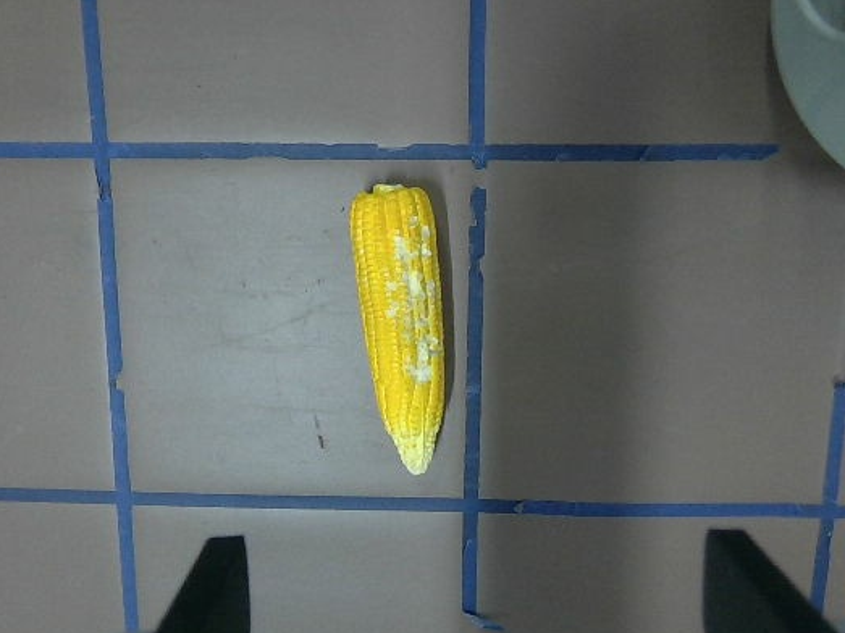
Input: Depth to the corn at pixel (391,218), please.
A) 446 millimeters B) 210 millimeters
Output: A)
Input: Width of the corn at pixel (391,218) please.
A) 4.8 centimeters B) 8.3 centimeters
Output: A)
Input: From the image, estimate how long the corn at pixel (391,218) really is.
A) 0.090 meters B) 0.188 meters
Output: B)
